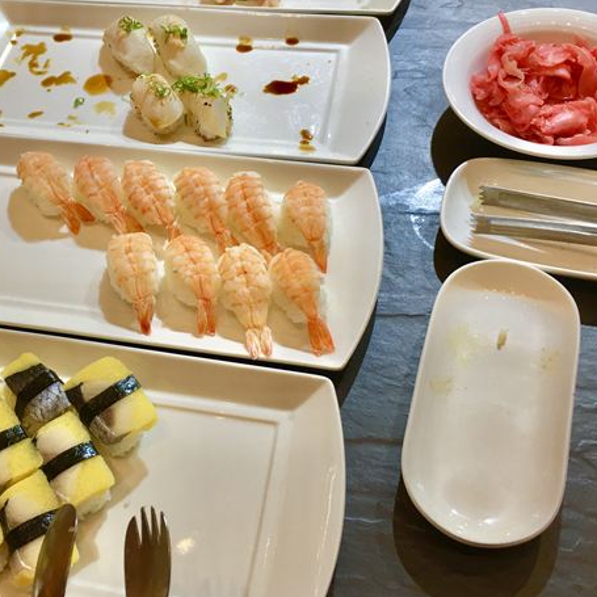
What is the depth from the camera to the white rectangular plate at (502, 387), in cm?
55.2
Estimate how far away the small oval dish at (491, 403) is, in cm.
55.2
